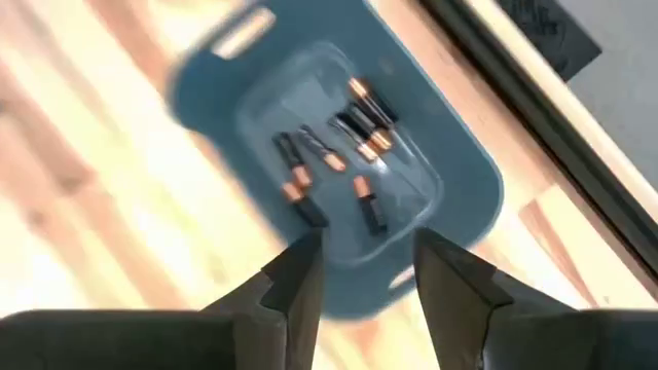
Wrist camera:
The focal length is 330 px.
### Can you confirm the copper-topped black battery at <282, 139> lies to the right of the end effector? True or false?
false

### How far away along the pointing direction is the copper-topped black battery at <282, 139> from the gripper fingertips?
Close to 6.9 in.

